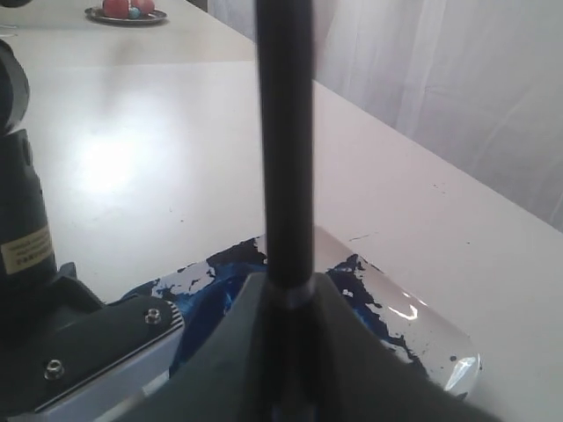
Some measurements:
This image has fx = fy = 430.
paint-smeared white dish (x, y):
column 423, row 321
